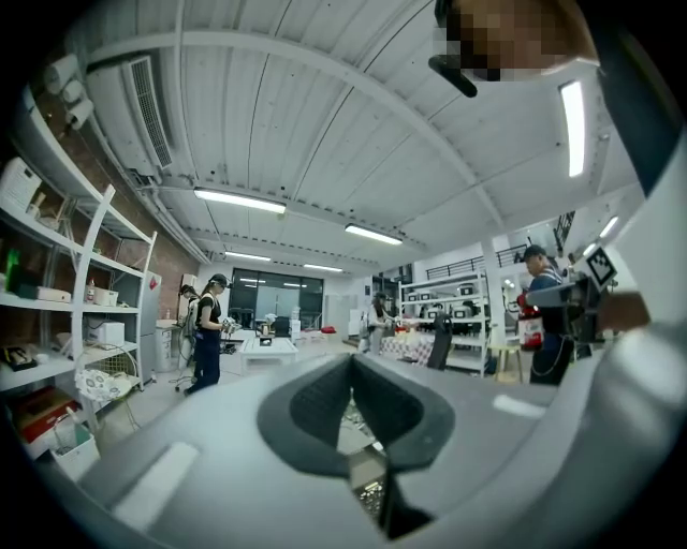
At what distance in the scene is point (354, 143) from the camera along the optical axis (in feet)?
4.71

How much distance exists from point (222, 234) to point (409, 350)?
4.45 metres

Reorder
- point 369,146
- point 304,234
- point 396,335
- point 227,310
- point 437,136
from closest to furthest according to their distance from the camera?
point 437,136 → point 369,146 → point 396,335 → point 304,234 → point 227,310

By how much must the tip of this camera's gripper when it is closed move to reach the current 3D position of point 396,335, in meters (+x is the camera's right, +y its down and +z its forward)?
(0.811, 0.952, 2.354)

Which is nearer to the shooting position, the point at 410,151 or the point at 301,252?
the point at 410,151

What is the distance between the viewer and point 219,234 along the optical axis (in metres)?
3.21

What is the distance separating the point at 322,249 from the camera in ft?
14.27

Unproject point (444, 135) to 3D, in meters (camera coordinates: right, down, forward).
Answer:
(1.019, -1.425, 1.207)

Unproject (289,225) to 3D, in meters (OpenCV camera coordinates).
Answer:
(-1.146, -0.964, 3.095)

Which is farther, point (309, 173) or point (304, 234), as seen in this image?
point (304, 234)

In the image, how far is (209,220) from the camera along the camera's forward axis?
2635 millimetres

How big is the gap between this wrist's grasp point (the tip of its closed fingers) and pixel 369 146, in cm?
198.1

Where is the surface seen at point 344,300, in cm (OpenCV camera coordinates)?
(-6.7, 90.6, 524.8)

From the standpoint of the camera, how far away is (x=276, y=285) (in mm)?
4756

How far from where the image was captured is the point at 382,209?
261.0 centimetres

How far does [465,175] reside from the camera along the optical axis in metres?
1.46

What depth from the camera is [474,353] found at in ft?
8.34

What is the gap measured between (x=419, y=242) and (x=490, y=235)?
1.62 metres

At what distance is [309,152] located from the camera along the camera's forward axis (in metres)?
1.54

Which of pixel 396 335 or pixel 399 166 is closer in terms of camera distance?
pixel 399 166

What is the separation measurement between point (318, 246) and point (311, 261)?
684mm

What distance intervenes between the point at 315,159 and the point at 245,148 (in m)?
0.81

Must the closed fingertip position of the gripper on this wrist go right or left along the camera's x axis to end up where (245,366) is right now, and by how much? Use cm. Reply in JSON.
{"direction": "left", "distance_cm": 98.8}

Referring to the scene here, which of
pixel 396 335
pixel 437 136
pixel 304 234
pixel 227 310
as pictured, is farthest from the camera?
pixel 227 310

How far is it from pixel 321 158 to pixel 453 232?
312.3 centimetres

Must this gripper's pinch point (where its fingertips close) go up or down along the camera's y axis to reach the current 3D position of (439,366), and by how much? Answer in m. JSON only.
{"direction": "down", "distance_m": 0.751}

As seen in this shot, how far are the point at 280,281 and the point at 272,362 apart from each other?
3.50 meters
